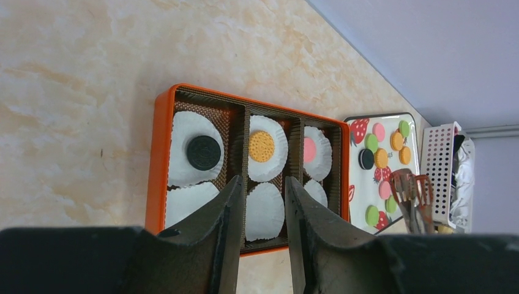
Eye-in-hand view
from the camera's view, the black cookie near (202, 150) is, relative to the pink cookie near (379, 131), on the left.
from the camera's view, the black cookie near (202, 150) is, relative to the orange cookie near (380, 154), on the left.
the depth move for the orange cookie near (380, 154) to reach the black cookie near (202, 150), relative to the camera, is closer
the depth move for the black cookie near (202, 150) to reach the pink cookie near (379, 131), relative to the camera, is farther
